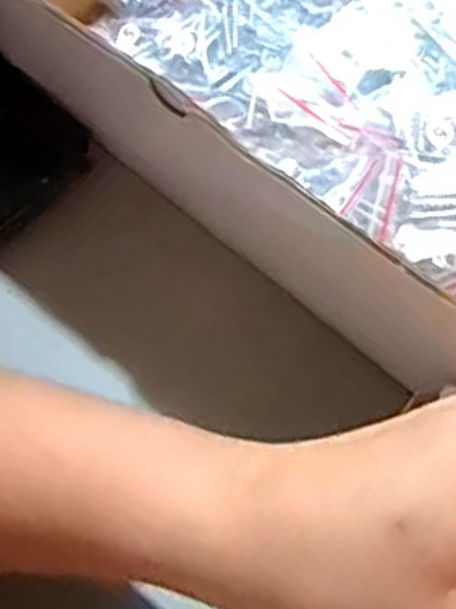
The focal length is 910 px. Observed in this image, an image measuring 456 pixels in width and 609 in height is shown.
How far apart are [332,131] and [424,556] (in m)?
0.187

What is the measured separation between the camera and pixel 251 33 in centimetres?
40.1

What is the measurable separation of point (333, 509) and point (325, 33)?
219 millimetres

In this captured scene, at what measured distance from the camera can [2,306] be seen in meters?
0.404

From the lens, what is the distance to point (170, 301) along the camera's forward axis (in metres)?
0.397

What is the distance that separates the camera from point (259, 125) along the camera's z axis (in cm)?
37.9

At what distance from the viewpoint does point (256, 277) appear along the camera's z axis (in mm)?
388

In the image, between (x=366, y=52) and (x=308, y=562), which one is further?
(x=366, y=52)

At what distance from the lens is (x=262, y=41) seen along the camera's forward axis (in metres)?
0.396

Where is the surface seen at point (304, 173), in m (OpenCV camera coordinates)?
(0.030, -0.051, 0.346)

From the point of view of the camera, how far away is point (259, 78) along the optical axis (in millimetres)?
386

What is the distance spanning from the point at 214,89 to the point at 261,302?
0.322ft

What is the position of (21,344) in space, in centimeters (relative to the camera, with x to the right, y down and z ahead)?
(-8.6, 1.5, 39.2)

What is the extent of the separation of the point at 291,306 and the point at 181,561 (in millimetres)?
152

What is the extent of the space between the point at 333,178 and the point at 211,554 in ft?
0.511

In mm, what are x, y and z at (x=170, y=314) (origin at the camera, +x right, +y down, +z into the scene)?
(-24, 3, 396)

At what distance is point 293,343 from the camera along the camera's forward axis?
38.2 cm

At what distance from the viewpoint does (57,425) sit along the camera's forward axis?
281 millimetres
